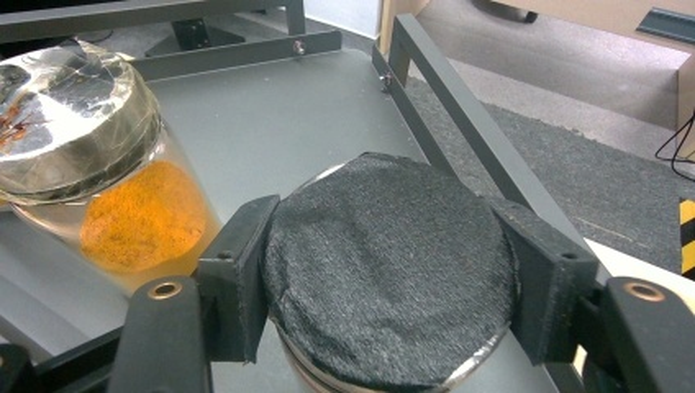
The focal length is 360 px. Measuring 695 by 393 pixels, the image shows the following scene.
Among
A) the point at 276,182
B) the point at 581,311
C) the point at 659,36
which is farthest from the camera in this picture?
the point at 659,36

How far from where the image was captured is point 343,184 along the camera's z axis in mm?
90

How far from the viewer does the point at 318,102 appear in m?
0.301

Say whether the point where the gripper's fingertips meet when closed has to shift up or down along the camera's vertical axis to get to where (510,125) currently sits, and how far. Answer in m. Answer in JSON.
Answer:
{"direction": "up", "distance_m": 0.291}

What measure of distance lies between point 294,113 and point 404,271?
237 millimetres

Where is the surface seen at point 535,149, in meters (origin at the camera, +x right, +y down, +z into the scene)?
(0.710, -0.177, 1.340)

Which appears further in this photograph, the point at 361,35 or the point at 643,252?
the point at 361,35

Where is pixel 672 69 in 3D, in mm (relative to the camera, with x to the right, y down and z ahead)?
(1521, -594, 1657)

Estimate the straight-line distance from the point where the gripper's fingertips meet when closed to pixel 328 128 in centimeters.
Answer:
18.4

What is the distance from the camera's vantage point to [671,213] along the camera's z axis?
118.4cm

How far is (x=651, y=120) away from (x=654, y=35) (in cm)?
51.3

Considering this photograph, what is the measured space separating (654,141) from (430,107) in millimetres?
874

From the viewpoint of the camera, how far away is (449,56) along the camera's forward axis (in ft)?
5.462

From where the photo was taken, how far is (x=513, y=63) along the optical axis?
1.647 m

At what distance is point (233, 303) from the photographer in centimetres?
7.2

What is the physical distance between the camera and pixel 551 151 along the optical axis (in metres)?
1.338

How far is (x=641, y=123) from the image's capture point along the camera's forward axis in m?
1.439

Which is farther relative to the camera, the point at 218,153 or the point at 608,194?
the point at 608,194

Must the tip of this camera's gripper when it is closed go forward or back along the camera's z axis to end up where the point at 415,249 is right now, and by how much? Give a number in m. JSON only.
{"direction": "back", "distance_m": 0.032}

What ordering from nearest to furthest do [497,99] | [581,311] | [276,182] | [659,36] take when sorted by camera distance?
[581,311] → [276,182] → [659,36] → [497,99]

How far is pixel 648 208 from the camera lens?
1.194 metres

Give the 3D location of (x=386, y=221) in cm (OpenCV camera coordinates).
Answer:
(0.9, 0.6, 8.4)

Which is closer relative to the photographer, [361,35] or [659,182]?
[659,182]

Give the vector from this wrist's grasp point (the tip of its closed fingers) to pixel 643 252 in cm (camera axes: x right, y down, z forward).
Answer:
(90.9, 16.8, 98.3)

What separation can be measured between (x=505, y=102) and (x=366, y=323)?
1.616 m

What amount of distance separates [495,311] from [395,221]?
0.028m

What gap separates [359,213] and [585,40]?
2223 millimetres
